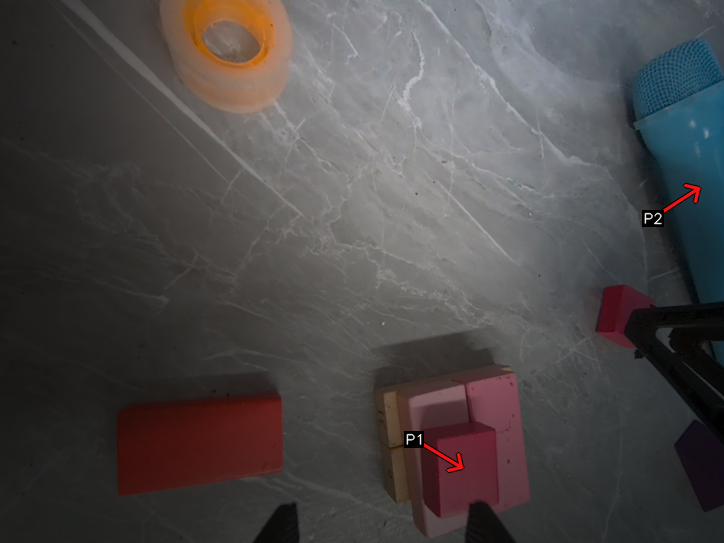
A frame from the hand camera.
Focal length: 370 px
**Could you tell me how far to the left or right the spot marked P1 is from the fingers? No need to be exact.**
right: 3 centimetres

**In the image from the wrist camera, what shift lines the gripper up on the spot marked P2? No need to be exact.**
right: 21 centimetres; up: 5 centimetres

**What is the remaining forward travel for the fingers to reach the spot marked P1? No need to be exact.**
around 5 centimetres

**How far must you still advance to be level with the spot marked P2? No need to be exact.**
around 19 centimetres

